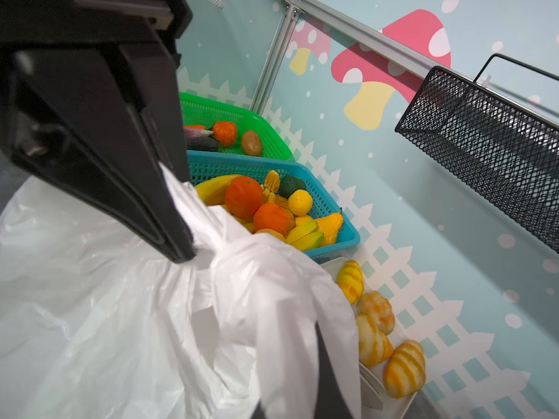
Quick one: fingertip distance to the plastic bag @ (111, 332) (m)? Tell me briefly. -> 0.091 m away.
Determine how far the end effector tips are from the blue basket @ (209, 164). (Unit: m) Tell me briefly. -> My estimate: 0.439 m.
